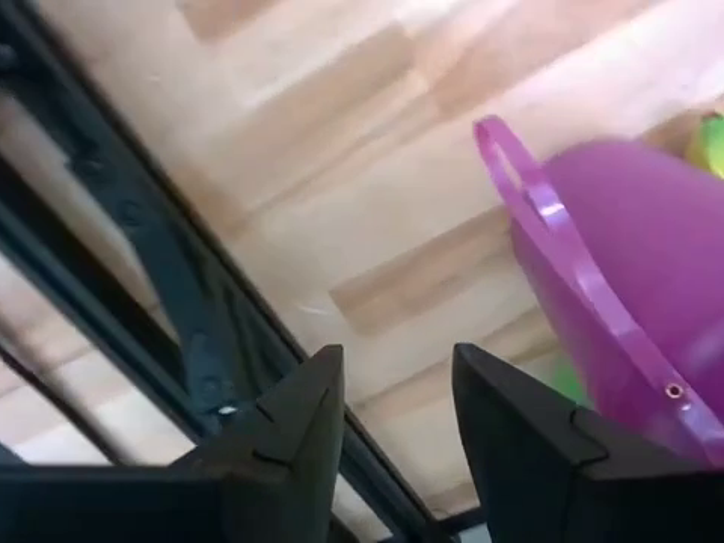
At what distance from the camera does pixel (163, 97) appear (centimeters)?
19.4 cm
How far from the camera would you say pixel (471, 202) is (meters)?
0.217 m
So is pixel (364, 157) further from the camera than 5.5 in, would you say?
Yes
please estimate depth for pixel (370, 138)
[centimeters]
20.3 cm
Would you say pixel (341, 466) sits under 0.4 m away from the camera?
Yes
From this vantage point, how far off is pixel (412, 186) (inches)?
8.4 in
